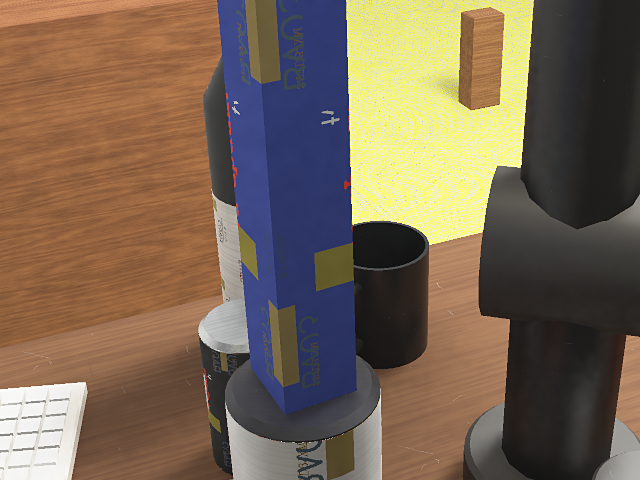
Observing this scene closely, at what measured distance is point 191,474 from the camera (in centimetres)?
73.5

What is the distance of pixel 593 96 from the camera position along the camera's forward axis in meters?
0.535

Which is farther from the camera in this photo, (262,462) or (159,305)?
(159,305)

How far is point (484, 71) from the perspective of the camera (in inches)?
135.77

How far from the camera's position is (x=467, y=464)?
68.8 cm

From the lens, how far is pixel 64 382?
84.0 centimetres

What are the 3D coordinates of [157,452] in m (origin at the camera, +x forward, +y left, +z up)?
(0.758, 0.125, -0.164)

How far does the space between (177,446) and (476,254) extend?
0.388 m

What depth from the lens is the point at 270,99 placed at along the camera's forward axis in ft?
1.215

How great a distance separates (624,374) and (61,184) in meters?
1.470

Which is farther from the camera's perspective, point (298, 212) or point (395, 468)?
point (395, 468)

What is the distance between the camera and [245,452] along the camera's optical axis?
0.452 meters

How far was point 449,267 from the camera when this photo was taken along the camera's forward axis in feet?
3.215

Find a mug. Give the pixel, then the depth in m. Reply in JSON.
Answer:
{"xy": [390, 293], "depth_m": 0.802}

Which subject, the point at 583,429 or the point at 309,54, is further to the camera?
the point at 583,429

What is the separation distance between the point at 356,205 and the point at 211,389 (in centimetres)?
222.2

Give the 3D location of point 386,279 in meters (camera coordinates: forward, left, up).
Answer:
(0.795, -0.054, -0.032)

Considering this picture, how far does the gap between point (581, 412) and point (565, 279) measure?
108 millimetres
